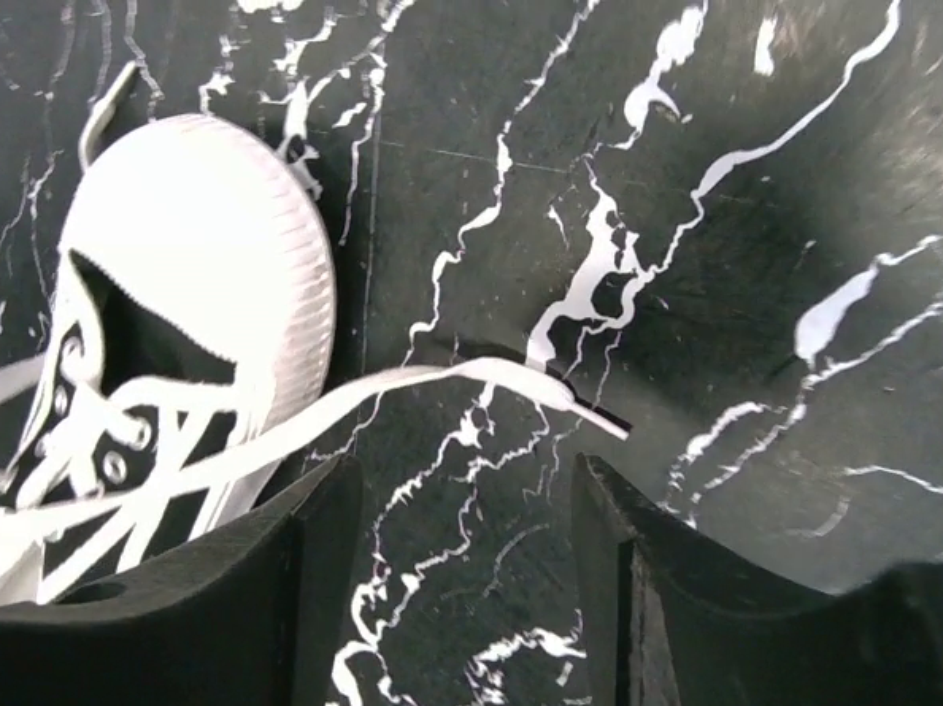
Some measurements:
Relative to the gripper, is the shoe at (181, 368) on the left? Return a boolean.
True

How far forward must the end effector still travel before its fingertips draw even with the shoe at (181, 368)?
2.0 inches

